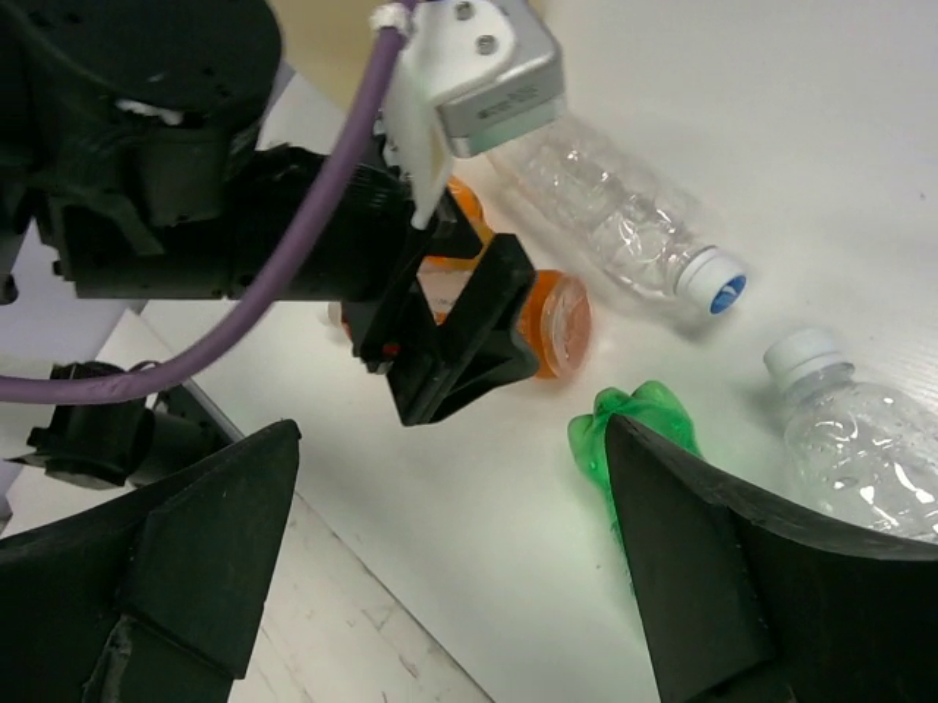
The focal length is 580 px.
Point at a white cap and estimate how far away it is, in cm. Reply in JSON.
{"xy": [711, 281], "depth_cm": 28.9}
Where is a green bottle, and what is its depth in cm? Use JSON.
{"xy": [652, 403], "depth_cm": 28.5}
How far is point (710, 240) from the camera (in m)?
0.348
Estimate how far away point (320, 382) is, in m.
0.484
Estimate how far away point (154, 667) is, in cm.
8.3
